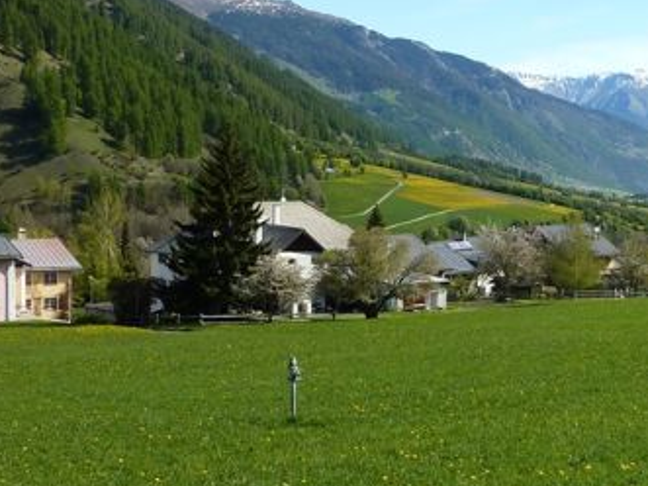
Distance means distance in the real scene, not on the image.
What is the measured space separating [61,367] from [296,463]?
2476cm

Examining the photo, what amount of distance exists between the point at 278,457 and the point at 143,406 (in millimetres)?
9593

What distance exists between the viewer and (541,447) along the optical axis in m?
19.4

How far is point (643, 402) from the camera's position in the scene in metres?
24.8

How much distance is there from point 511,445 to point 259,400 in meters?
10.5

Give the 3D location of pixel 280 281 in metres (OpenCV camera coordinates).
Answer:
(-3.42, 3.21, 80.03)

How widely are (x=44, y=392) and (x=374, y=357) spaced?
46.6 feet

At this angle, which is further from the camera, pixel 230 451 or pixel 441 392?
pixel 441 392

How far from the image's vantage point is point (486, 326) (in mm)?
57477

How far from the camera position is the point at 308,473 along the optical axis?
18.0 m

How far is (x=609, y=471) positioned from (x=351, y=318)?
61789 mm

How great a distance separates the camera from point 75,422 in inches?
1021

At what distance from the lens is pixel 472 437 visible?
824 inches

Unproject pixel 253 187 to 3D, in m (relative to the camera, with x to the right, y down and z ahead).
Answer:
(-5.55, -4.49, 78.12)

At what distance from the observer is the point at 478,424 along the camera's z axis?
22.7 meters

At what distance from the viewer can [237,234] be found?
7821 centimetres

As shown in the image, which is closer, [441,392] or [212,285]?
[441,392]

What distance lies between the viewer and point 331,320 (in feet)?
248

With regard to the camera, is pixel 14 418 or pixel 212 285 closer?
pixel 14 418

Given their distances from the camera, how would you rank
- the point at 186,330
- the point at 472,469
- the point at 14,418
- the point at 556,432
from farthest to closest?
1. the point at 186,330
2. the point at 14,418
3. the point at 556,432
4. the point at 472,469

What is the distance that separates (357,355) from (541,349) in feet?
26.8

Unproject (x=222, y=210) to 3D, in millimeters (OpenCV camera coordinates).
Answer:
(-8060, -2586, 78263)

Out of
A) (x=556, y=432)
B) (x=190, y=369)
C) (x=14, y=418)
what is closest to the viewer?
(x=556, y=432)
